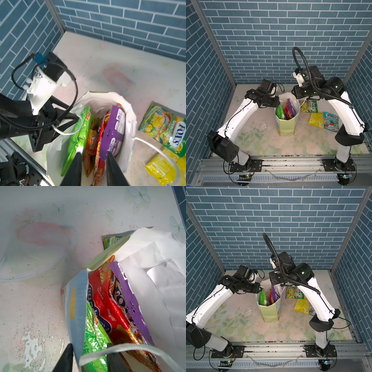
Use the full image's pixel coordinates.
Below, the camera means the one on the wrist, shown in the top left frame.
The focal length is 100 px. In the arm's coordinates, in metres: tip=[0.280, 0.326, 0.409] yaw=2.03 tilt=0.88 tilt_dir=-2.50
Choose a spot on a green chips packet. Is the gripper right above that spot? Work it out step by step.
Green chips packet: at (79, 134)
Going straight down, the gripper lands at: (107, 148)
Error right in the picture ≈ -0.076 m
Error up in the picture ≈ 0.033 m
Picture right, in the arm's axes = (cos(yaw), sin(yaw)) = (cos(2.03), sin(2.03)) = (-0.443, 0.896)
Picture up, in the arm's axes = (-sin(yaw), cos(yaw)) = (-0.896, -0.443)
Move = error right * picture right + error up * picture up = -0.076 * (-0.443, 0.896) + 0.033 * (-0.896, -0.443) = (0.004, -0.083) m
Target = tip + move = (0.280, 0.326) + (0.004, -0.083) = (0.284, 0.243) m
Length of the move = sqrt(0.004^2 + (-0.083)^2) = 0.083 m
Lined up (within 0.02 m)? 0.083 >= 0.02, so no
